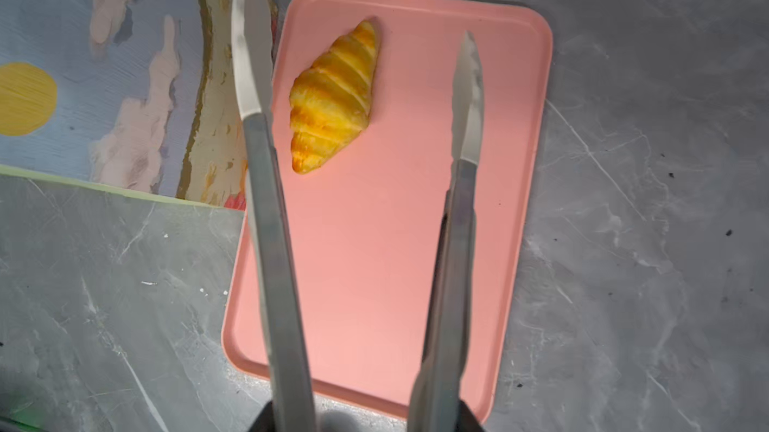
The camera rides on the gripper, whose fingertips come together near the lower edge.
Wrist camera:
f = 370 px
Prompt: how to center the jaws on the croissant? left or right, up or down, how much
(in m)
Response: 0.022 metres to the left / 0.023 metres up

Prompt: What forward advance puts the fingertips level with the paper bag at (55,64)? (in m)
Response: 0.116 metres

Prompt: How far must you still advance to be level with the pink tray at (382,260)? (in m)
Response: 0.239 metres

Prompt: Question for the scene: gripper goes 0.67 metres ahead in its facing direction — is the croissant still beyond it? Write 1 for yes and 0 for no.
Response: 0

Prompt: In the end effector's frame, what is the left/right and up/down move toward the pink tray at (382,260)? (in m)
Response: 0.023 metres to the right / 0.117 metres down

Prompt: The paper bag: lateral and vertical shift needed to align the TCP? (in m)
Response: 0.138 metres to the left / 0.068 metres up

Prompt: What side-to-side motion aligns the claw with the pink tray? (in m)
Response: 0.023 metres to the right

